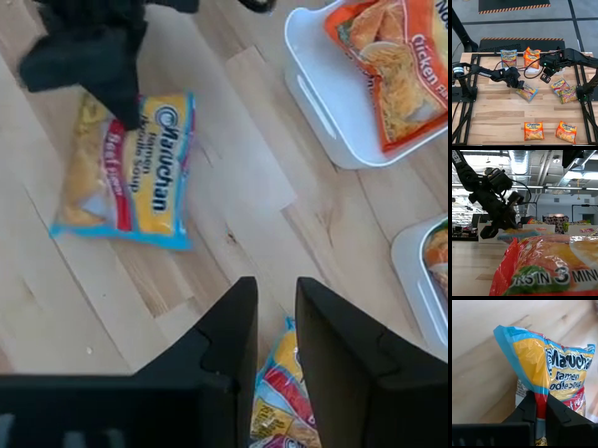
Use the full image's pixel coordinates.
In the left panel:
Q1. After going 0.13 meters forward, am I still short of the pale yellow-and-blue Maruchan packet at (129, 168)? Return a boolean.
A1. True

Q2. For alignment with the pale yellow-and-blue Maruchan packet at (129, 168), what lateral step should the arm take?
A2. Left by 10.8 centimeters

